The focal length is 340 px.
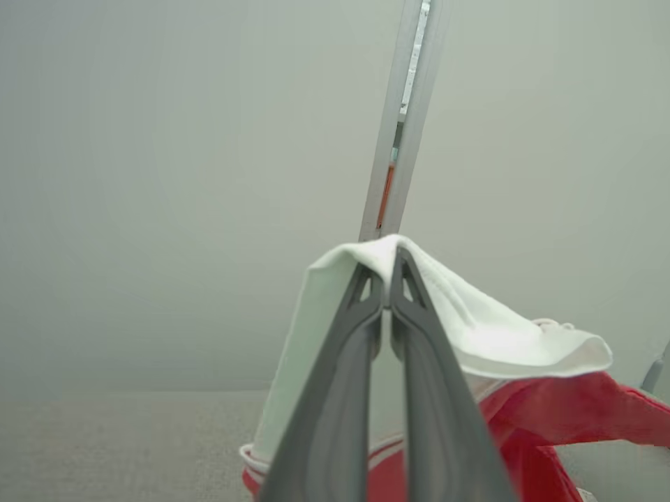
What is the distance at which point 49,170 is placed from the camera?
22.72 inches

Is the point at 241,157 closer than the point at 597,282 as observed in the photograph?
Yes

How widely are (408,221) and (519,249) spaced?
29.1 centimetres

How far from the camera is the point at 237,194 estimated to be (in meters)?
0.628

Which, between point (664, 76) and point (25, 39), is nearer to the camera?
point (25, 39)

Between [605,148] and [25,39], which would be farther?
[605,148]

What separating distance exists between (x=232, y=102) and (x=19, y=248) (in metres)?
0.442

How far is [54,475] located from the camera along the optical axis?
1.030 feet

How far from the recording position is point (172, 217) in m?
0.627

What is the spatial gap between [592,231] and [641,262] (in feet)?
0.722

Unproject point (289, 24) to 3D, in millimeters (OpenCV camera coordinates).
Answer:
(-74, -372, 544)

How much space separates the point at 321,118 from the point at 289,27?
0.149 m

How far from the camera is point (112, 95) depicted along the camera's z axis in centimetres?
55.0

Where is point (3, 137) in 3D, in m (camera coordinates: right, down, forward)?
(-0.515, -0.176, 0.552)

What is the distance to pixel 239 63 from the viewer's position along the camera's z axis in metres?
0.556

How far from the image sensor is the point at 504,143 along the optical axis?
2.156ft

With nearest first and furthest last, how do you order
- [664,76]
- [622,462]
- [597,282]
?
1. [622,462]
2. [664,76]
3. [597,282]

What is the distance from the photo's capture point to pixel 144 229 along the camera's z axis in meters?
0.628

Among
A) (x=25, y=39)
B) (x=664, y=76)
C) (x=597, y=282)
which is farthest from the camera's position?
(x=597, y=282)

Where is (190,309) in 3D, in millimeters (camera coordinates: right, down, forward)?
(-276, 113, 691)

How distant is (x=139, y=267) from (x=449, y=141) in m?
0.629

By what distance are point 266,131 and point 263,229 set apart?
0.179 metres

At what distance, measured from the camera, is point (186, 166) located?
1.967 ft
